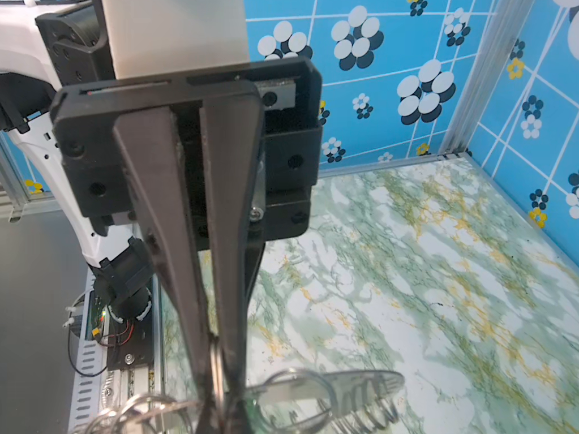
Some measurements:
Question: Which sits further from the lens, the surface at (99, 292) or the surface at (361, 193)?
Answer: surface at (361, 193)

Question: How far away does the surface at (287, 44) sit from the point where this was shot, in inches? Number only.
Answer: 28.3

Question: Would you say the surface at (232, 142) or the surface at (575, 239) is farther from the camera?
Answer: surface at (575, 239)

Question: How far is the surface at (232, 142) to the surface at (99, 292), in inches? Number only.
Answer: 18.7

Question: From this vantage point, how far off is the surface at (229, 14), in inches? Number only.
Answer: 5.3

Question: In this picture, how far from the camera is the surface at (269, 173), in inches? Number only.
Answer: 6.0

